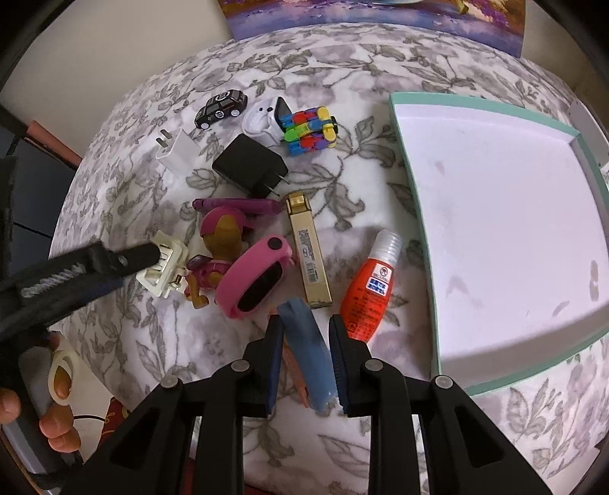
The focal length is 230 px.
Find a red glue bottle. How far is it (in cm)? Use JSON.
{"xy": [370, 289], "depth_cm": 13.4}
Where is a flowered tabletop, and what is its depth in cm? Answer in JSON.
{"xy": [342, 75], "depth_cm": 20.4}
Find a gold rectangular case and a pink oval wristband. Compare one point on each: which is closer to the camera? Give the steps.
Gold rectangular case: pixel (308, 251), depth ≈ 15.0 cm
Pink oval wristband: pixel (254, 278), depth ≈ 12.7 cm
Comparison: 12.7 < 15.0
Closer: pink oval wristband
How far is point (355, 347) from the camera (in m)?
0.090
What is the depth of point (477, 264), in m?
0.134
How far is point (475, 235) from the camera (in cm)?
13.8
